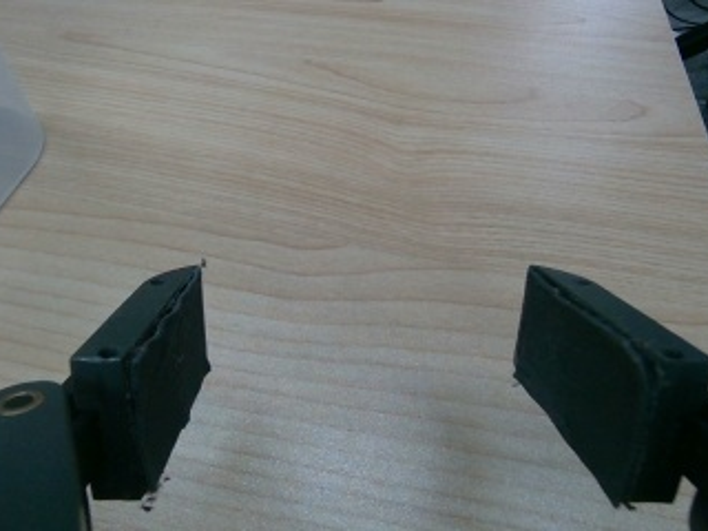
| measured depth of pixel (567, 501) (inches) | 4.6 |
| depth at pixel (560, 304) (inches) | 3.4 |
| pixel (414, 401) or pixel (262, 144) in front | pixel (414, 401) |
| pixel (375, 379) observed depth (inches) | 5.2 |
| est. distance pixel (21, 355) to pixel (414, 401) (inches) | 4.3 |
| pixel (483, 483) z-depth (inches) | 4.6 |
| pixel (262, 144)–pixel (567, 501) distance (inches) | 5.8 |
